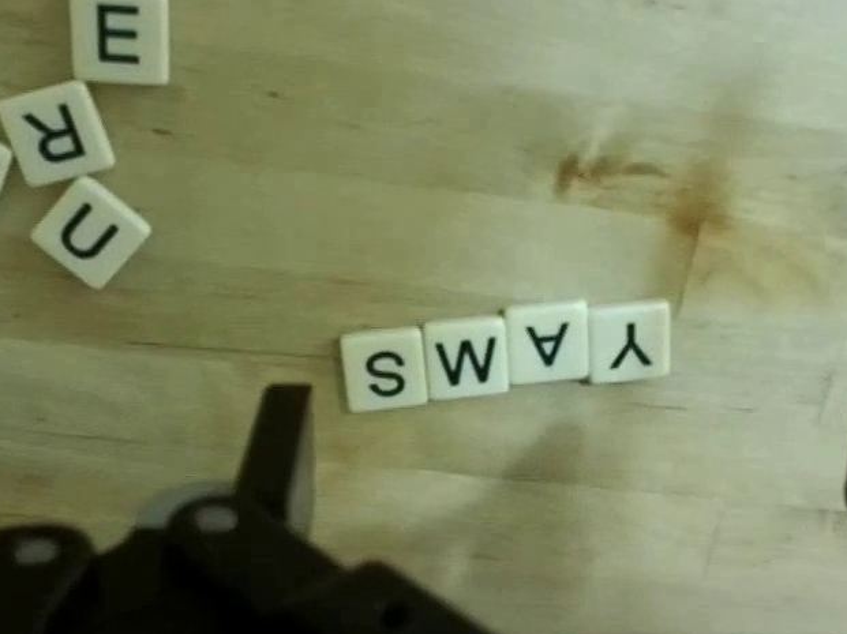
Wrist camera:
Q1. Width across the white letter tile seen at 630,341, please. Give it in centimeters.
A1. 1.8cm

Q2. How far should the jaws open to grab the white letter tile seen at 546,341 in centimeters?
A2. 1.8cm

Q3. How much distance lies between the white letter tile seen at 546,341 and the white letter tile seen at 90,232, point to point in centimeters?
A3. 10.3cm

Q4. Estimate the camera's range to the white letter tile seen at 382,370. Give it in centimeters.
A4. 22.9cm

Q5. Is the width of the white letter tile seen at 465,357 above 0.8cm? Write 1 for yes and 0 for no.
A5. 1

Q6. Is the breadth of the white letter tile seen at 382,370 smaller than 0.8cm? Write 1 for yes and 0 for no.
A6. 0

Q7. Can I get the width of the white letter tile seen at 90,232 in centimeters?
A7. 1.8cm

